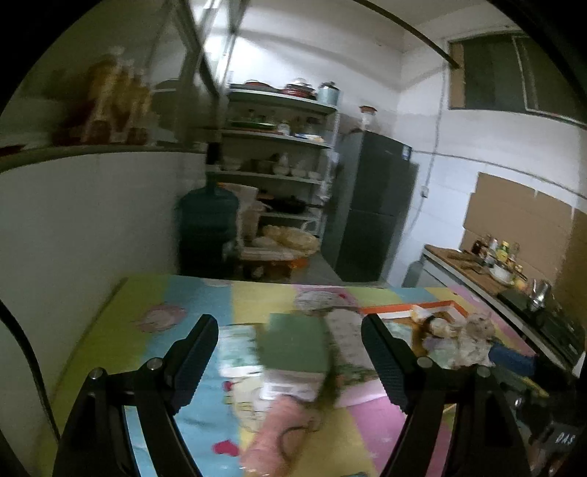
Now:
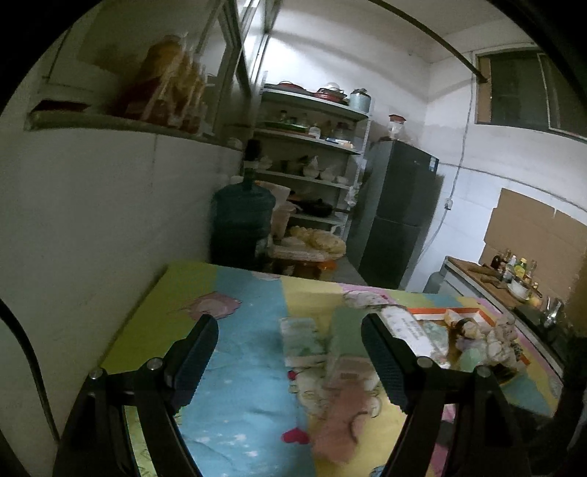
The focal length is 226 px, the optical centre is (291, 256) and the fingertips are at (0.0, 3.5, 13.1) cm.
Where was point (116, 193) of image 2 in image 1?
[61, 218]
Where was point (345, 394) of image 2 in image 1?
[280, 407]
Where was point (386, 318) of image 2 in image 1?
[329, 323]
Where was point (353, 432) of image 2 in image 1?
[284, 447]
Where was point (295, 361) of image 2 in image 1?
[230, 371]
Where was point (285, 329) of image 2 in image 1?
[223, 338]
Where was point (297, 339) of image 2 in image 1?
[232, 348]
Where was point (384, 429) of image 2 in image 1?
[329, 442]
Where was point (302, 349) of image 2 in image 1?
[235, 359]
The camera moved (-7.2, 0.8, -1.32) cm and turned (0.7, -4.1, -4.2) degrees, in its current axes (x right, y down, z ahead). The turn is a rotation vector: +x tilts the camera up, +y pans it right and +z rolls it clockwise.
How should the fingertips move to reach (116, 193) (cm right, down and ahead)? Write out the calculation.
In image 1: (61, 218)
Lens distortion: too large to triangulate
Depth by eye ~ 21.5 cm
Right of the camera ~ -22.3 cm
Down from the camera ~ -7.9 cm
Offset = (right, down, depth) - fingertips = (-22.3, -7.9, 21.5) - (0.0, 3.5, 13.1) = (-22.3, -11.4, 8.4) cm
Between the fingers? no
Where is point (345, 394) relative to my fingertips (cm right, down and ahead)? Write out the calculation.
In image 1: (280, 407)
Lens distortion: too large to triangulate
Depth by eye ~ 21.1 cm
Right of the camera ~ 6.0 cm
Down from the camera ~ 15.3 cm
Offset = (right, down, depth) - fingertips = (6.0, 15.3, 21.1) - (0.0, 3.5, 13.1) = (6.0, 11.8, 8.0) cm
Between the fingers? no
